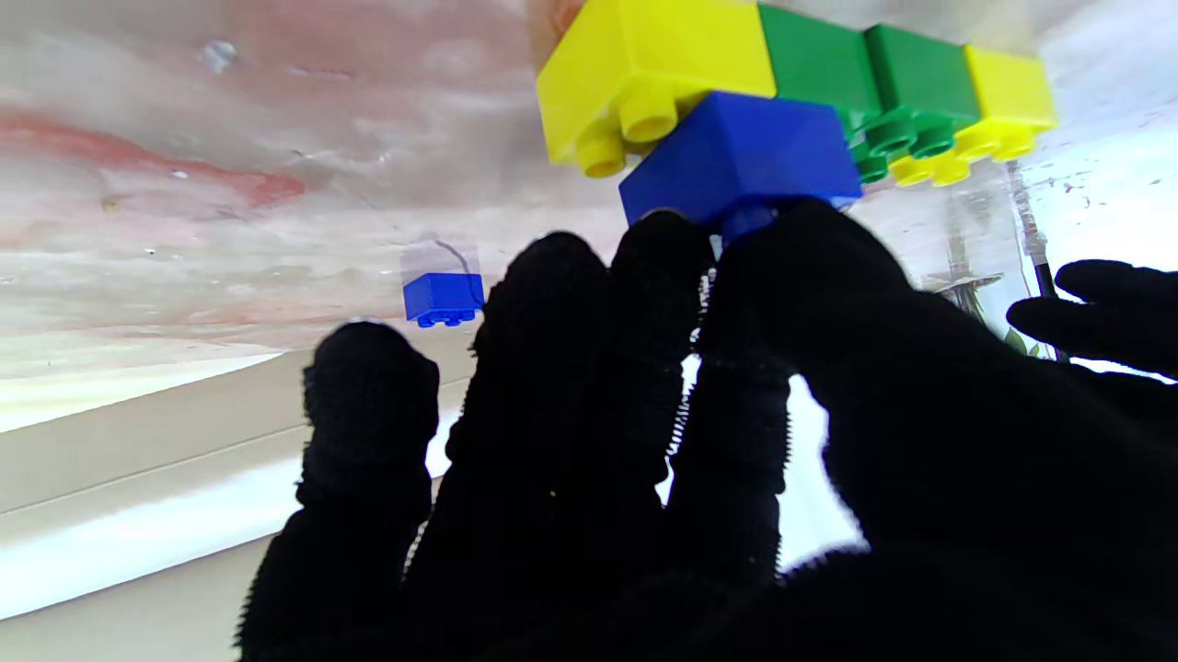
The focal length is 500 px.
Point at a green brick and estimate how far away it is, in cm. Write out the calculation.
Position in the image: (918, 62)
Edges: (922, 36), (923, 157)
Size in the image = sqrt((923 - 922)**2 + (157 - 36)**2) = 121 px
True size ~ 2.7 cm
Distance from the camera = focal length * true size / size in the image = 500 * 2.7 / 121 = 11.2 cm
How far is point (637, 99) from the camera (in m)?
0.084
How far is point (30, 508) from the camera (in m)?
0.365
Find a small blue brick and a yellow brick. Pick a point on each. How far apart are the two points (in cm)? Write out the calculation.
Small blue brick: at (755, 153), depth ~ 8.8 cm
Yellow brick: at (648, 51), depth ~ 7.9 cm
Gap in the image plane ~ 2.4 cm
Depth gap = 8.8 - 7.9 = 0.9 cm
Total distance = sqrt(gap in the image plane**2 + depth gap**2) = sqrt(2.4**2 + 0.9**2) = 2.6 cm
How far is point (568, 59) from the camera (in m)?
0.091
